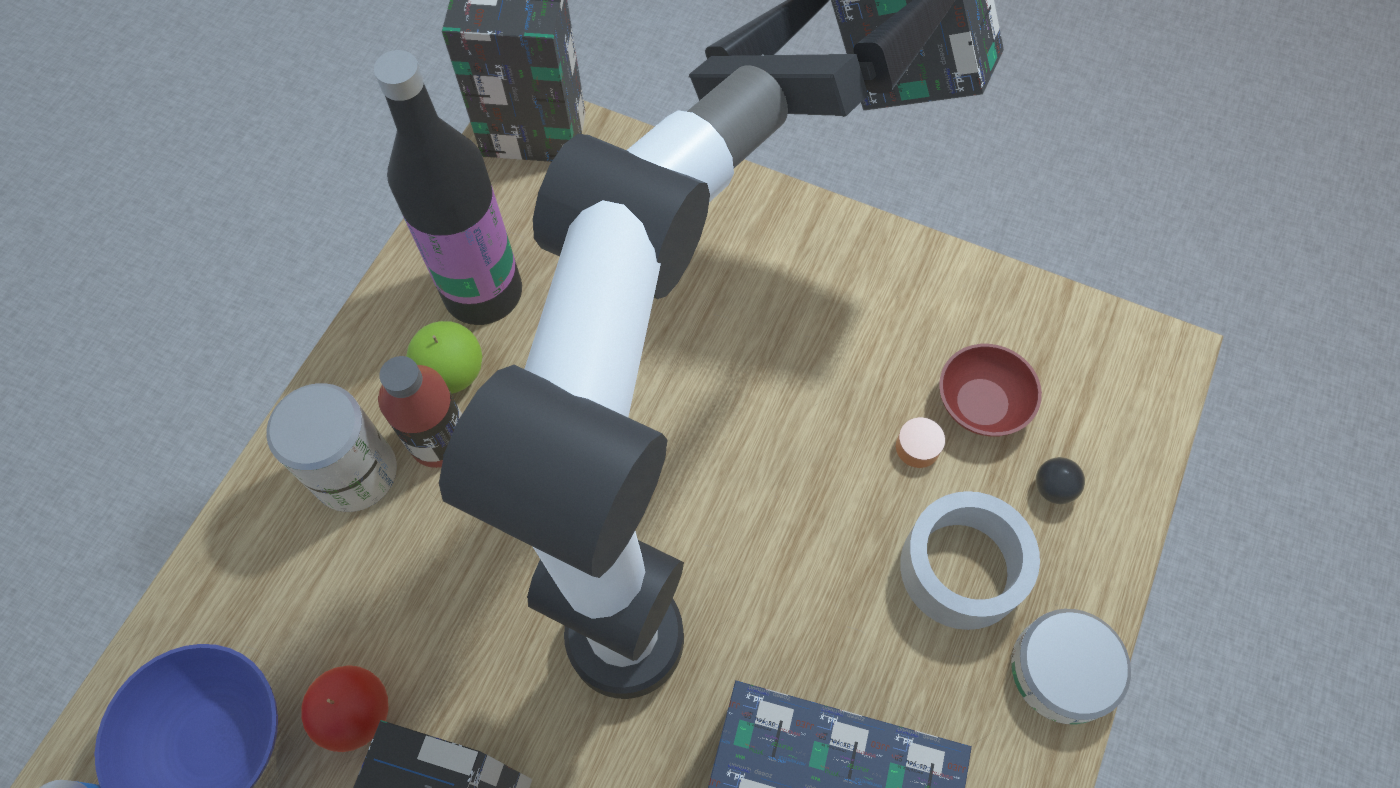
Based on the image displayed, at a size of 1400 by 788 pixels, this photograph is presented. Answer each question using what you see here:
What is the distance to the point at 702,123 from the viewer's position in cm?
61.1

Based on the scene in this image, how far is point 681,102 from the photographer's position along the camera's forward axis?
222.0 centimetres

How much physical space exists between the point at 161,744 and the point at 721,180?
2.034 feet

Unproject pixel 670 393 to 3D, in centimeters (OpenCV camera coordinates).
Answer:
(-2.7, 0.0, 94.3)

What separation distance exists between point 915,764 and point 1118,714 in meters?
1.136

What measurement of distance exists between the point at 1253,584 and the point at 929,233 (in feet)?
3.784

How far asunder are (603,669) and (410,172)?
407mm

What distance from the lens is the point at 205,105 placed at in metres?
2.227

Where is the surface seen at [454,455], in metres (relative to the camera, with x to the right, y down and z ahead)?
(-0.106, 0.027, 0.451)

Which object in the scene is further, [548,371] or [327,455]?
[327,455]

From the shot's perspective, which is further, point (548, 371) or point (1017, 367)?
point (1017, 367)

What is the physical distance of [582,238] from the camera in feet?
1.817

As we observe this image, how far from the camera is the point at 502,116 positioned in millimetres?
994

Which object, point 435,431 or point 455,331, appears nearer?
point 435,431

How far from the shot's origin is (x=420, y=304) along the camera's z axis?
984 mm

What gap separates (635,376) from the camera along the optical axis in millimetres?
517

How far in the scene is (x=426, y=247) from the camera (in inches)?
33.96
